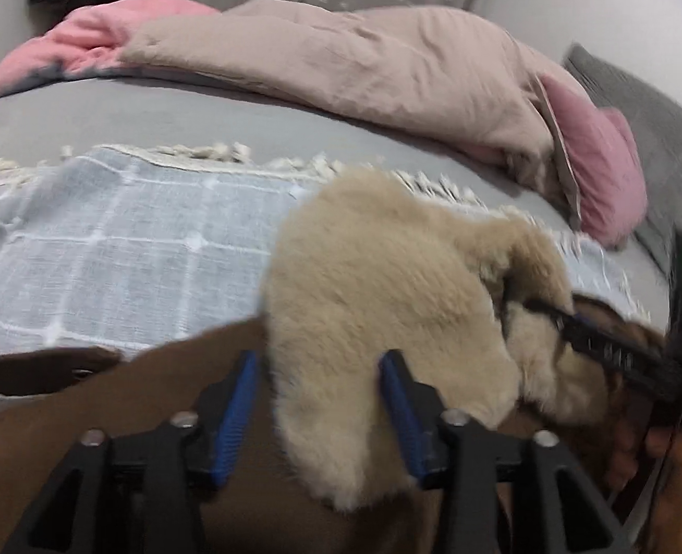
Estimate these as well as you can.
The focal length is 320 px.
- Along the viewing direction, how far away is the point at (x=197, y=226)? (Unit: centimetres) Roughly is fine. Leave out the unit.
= 17
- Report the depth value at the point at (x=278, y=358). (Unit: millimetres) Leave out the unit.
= 117
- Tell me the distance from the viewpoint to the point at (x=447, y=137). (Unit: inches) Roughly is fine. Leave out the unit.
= 17
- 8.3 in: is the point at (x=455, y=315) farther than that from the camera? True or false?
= false
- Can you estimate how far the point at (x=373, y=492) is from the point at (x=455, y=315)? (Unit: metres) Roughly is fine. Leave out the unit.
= 0.07
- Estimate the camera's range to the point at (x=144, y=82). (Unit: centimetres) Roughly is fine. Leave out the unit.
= 33
